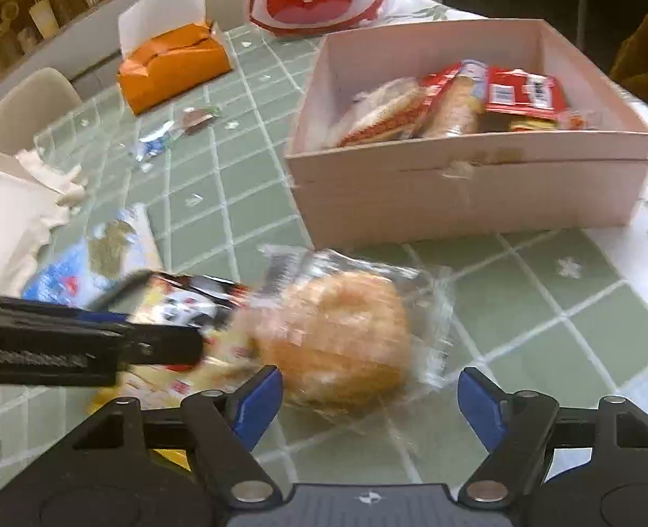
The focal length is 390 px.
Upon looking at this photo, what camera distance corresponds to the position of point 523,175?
0.587 feet

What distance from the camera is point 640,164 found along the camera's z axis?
15.8cm

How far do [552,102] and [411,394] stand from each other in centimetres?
23.0

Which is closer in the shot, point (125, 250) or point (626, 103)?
point (626, 103)

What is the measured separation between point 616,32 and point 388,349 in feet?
7.700

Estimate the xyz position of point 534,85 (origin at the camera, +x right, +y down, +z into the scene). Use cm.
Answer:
(15.9, -14.1, 25.7)

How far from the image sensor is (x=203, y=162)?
35.0 cm

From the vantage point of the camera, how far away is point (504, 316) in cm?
18.2

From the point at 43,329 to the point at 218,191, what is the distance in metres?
0.221

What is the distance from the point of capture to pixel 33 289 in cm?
29.1

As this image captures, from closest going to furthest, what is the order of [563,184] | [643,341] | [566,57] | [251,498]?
[251,498] < [643,341] < [563,184] < [566,57]

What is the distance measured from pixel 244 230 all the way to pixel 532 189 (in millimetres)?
185

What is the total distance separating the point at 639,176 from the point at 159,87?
21.38 inches

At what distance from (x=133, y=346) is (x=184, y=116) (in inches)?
13.61

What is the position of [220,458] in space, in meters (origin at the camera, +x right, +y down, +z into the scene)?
(-0.020, 0.035, 0.065)

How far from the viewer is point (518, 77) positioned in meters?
0.268

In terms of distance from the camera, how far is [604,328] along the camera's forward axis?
0.161 metres

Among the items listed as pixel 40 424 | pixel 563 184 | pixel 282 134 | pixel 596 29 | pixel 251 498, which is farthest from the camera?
pixel 596 29

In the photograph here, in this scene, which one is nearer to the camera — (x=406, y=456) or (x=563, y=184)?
(x=406, y=456)

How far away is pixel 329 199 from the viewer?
20.7 centimetres

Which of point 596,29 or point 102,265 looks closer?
point 102,265

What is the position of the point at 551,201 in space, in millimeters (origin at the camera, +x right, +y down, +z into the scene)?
(122, -35, 189)

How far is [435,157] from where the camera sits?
0.591 feet
